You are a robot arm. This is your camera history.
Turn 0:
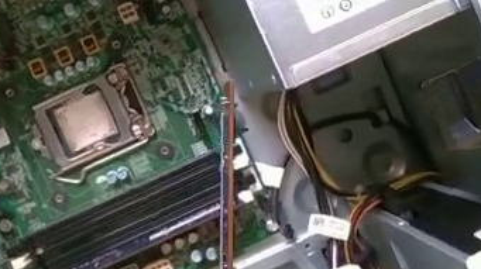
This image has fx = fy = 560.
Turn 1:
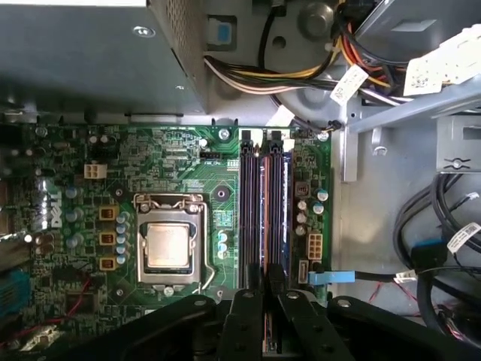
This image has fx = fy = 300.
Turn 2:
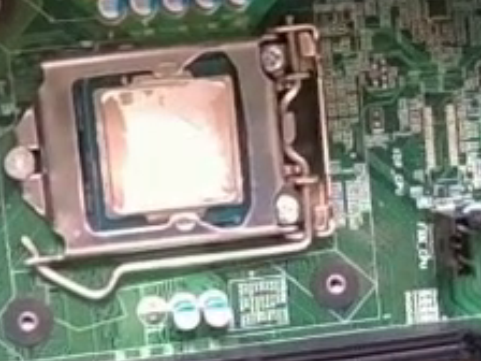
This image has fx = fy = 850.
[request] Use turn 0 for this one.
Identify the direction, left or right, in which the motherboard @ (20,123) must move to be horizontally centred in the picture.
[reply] Right
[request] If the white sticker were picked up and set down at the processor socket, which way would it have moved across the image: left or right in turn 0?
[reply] Left
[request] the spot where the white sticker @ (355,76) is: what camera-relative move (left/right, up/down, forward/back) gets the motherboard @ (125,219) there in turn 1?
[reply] 0.155 m right / 0.094 m up / 0.025 m back
